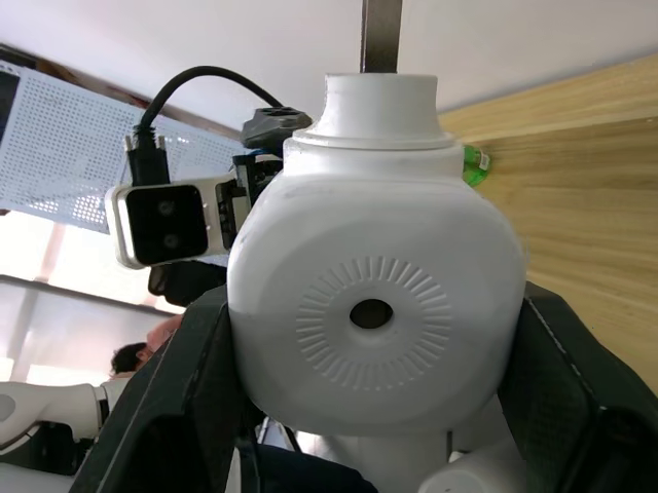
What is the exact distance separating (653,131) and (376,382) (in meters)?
0.334

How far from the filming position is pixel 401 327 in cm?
7.8

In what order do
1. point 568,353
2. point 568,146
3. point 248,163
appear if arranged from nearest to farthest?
1. point 568,353
2. point 248,163
3. point 568,146

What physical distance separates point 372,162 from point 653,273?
285mm

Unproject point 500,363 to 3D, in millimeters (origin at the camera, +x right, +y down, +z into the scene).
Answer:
(34, 23, 80)

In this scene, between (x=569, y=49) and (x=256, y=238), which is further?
(x=569, y=49)

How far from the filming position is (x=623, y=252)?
286mm

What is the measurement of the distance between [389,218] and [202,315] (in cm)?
4.1

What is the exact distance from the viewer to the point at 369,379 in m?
0.081

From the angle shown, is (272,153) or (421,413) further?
(272,153)

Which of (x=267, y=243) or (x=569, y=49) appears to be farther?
(x=569, y=49)

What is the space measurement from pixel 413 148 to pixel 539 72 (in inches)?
18.11

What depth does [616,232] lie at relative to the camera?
0.297 meters

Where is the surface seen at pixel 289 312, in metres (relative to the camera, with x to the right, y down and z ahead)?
(-0.008, 0.012, 0.075)

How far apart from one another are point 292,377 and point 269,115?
163 millimetres

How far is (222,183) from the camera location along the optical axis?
216 mm

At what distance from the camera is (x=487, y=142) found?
475 mm

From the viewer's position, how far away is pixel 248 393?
0.273 ft

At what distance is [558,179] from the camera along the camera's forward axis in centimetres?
36.2

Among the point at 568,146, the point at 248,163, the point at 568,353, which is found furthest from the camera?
the point at 568,146

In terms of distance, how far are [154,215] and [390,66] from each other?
0.541 feet

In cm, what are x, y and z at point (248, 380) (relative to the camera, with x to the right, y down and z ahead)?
(-1.7, 2.7, 8.1)

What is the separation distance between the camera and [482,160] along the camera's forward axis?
17.88 inches
